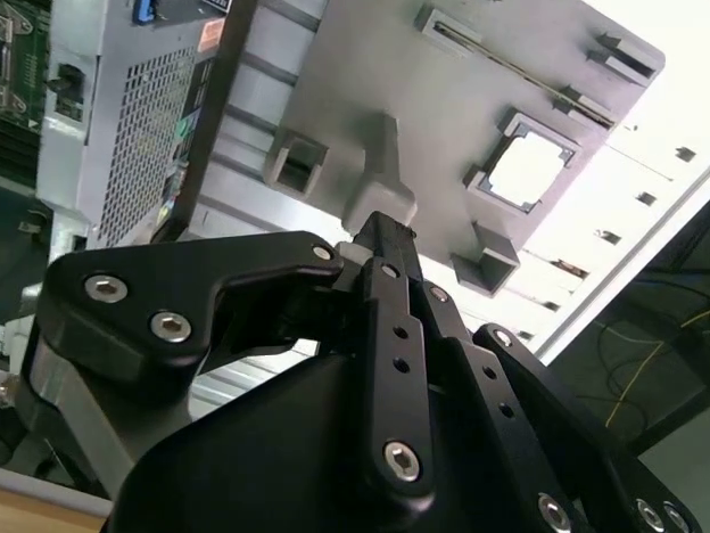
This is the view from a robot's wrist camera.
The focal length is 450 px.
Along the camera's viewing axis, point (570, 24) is 286 millimetres out.
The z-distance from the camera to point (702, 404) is 1593 millimetres.
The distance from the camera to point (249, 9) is 281 millimetres.
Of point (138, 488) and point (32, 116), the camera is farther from point (32, 116).
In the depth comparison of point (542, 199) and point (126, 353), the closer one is point (126, 353).
